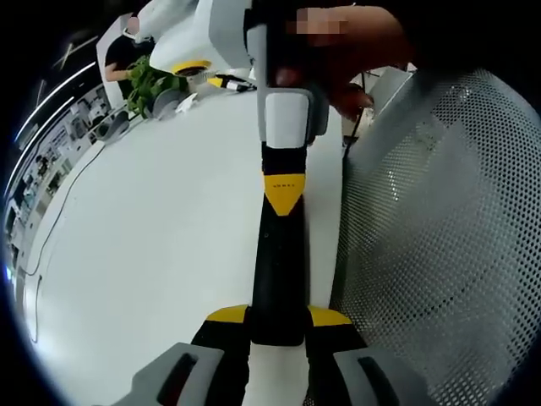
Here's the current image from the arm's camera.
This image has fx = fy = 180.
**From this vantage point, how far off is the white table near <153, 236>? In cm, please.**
16.4 centimeters.

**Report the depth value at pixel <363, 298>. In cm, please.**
11.8 centimeters.

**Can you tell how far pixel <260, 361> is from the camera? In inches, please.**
3.9 inches.

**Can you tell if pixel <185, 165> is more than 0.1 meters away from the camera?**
Yes.

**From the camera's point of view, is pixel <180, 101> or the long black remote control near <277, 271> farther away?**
Pixel <180, 101>.

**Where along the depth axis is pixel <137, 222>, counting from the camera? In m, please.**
0.176 meters.

